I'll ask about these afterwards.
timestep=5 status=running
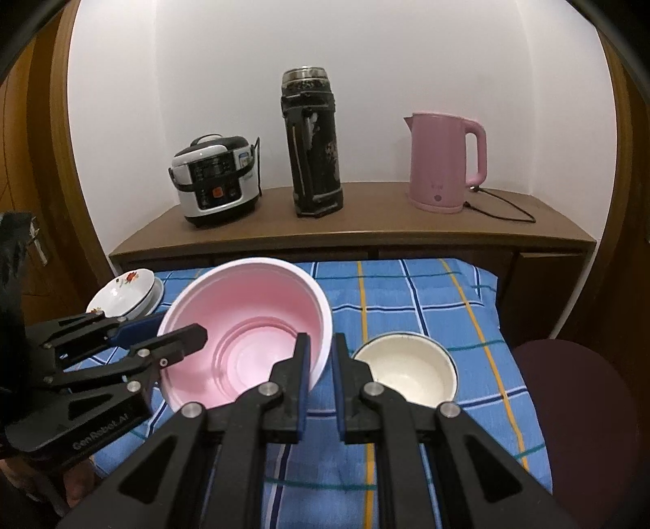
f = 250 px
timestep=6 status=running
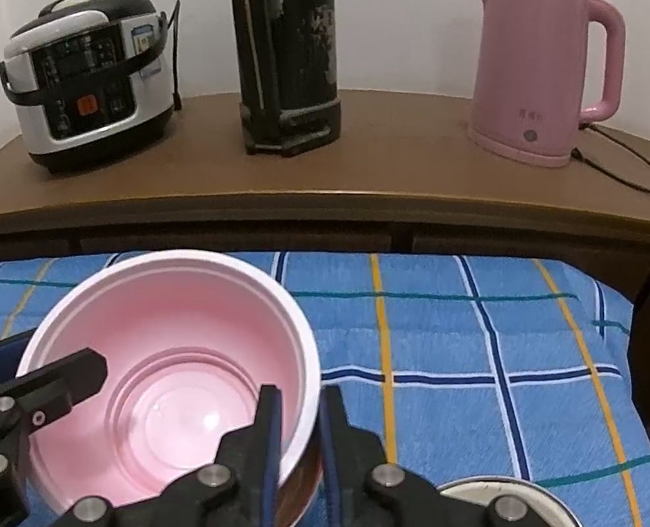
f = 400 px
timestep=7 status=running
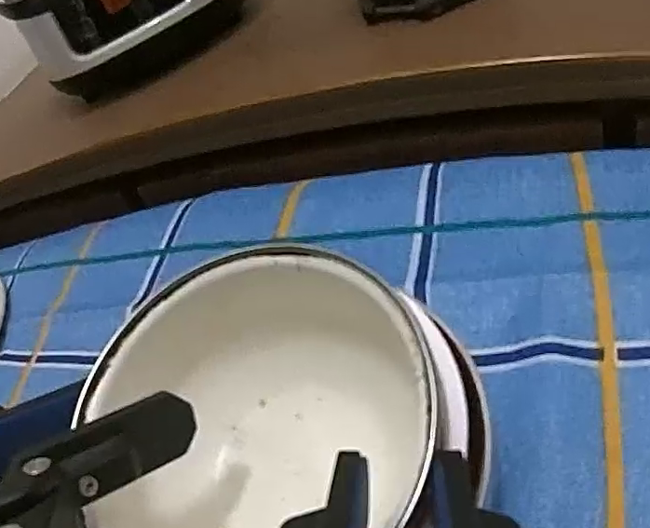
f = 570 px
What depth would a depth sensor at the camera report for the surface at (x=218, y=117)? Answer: The estimated depth of the surface at (x=218, y=117) from the camera is 13.9 in.
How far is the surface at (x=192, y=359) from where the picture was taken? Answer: The surface at (x=192, y=359) appears at a camera distance of 7.0 in.
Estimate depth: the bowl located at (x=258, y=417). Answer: The bowl located at (x=258, y=417) is at a depth of 7.1 in.
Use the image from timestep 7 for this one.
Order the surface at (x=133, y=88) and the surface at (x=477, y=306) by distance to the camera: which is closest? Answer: Of the two, the surface at (x=133, y=88) and the surface at (x=477, y=306), the one nearest the camera is the surface at (x=477, y=306).
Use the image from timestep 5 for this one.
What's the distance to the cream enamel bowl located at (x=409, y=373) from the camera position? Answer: The depth of the cream enamel bowl located at (x=409, y=373) is 9.4 in.
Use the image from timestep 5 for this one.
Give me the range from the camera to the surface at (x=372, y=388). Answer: The camera's distance to the surface at (x=372, y=388) comes out to 3.0 in.
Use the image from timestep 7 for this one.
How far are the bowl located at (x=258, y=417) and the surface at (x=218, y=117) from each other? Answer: The segment joining the bowl located at (x=258, y=417) and the surface at (x=218, y=117) has a length of 9.0 in.
